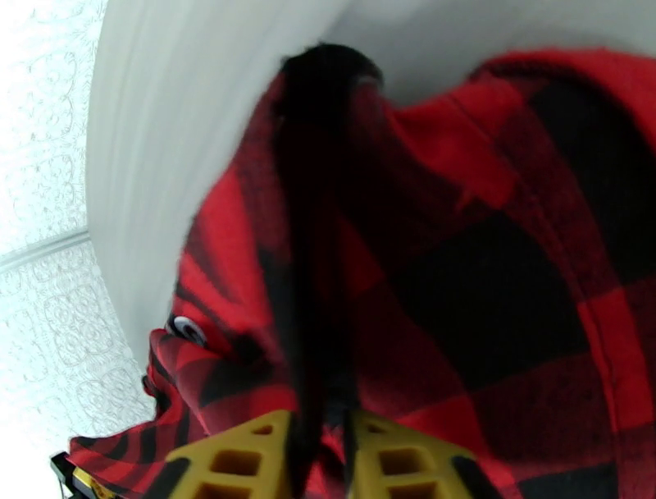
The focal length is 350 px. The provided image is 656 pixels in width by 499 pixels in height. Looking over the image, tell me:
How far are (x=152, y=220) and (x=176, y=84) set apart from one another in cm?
12.2

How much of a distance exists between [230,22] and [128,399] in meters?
0.836

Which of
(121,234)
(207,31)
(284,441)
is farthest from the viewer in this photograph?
(121,234)

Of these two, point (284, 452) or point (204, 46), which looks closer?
point (284, 452)

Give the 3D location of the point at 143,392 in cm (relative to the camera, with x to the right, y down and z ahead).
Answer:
(-44.7, 33.9, 69.5)

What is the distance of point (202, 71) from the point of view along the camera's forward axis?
141mm

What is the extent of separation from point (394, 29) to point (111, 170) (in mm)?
372

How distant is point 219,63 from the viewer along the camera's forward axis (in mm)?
130

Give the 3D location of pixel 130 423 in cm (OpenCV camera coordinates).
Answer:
(-47.2, 40.9, 64.6)

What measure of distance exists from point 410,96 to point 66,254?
37.11 inches

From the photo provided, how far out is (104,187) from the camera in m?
0.387

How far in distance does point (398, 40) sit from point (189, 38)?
126mm

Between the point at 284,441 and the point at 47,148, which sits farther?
the point at 47,148

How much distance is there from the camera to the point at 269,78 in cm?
11.2

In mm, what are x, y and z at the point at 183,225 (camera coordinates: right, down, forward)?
(-89, -17, 202)

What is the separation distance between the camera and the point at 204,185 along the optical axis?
16.7cm

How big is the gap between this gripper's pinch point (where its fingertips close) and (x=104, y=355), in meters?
0.827

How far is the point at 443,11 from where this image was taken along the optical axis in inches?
2.49

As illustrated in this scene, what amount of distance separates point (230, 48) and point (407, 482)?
0.158m

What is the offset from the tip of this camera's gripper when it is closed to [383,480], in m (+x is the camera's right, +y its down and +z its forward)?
(0.009, -0.004, -0.034)

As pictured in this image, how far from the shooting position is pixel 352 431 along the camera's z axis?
0.243ft

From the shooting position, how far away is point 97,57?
32.1cm

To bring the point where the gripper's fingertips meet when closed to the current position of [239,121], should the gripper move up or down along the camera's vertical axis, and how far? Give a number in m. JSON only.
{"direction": "up", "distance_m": 0.103}

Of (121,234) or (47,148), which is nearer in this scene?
(121,234)

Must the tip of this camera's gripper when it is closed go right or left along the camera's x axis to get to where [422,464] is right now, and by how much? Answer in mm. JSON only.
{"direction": "right", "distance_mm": 18}

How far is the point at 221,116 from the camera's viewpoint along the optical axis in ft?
0.455

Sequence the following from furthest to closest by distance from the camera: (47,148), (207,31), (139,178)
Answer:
(47,148)
(139,178)
(207,31)
